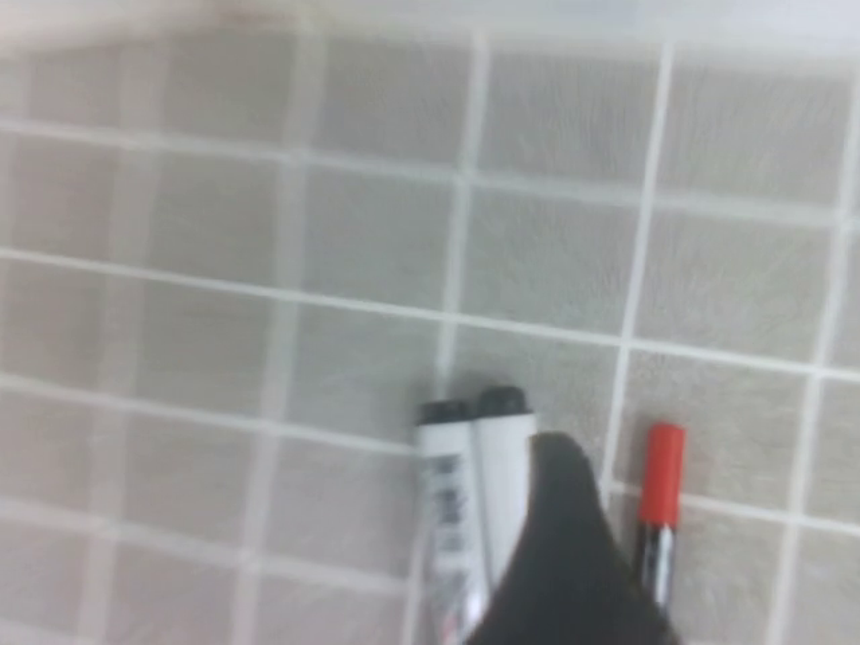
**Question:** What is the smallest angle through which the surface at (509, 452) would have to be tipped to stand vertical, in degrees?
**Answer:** 84

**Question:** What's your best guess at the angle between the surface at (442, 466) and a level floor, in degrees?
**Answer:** 50

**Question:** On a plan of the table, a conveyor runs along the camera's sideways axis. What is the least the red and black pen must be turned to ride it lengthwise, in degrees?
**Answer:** 86

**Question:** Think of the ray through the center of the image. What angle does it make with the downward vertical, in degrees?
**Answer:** 10

